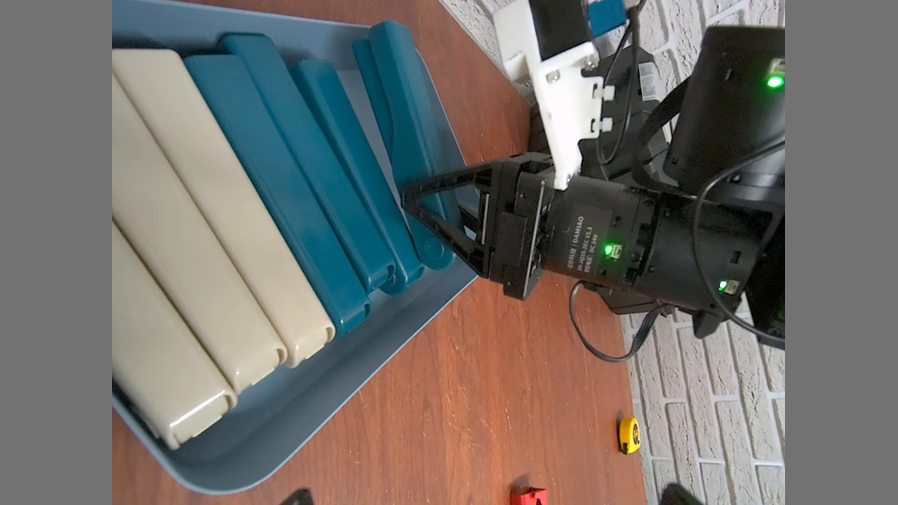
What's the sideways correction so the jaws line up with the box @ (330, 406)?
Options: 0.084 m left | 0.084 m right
0.084 m left
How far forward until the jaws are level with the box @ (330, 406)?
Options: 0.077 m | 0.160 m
0.077 m
